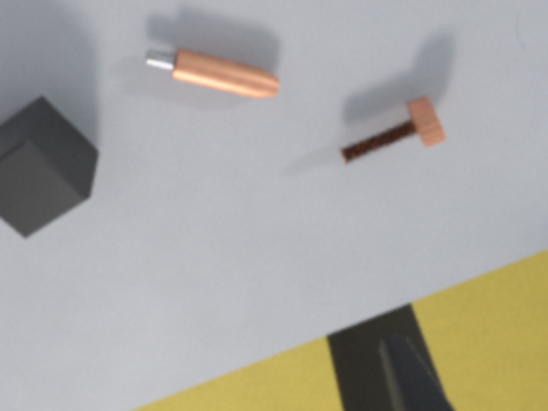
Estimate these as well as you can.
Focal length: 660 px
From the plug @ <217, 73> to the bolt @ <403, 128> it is 8 cm.
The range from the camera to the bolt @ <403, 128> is 26 cm.
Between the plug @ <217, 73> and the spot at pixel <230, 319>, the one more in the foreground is the plug @ <217, 73>.
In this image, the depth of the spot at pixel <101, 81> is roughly 25 cm.
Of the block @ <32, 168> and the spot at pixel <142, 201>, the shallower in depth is the block @ <32, 168>.
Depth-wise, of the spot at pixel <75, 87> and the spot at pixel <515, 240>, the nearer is the spot at pixel <75, 87>.
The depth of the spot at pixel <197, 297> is 32 cm.
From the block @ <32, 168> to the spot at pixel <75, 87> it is 4 cm.
